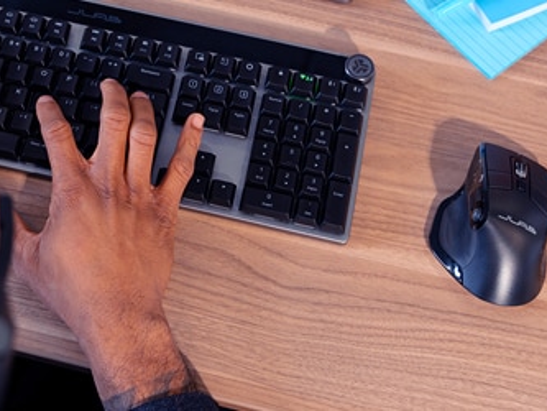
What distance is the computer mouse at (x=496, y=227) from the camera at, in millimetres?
950 mm
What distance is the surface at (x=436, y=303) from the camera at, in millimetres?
973 mm
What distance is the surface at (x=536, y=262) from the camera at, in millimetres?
957 mm
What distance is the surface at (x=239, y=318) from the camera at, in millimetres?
965 mm
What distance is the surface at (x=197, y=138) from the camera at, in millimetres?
986 mm
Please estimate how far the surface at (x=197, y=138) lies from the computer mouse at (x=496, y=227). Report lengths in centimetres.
22.7 cm
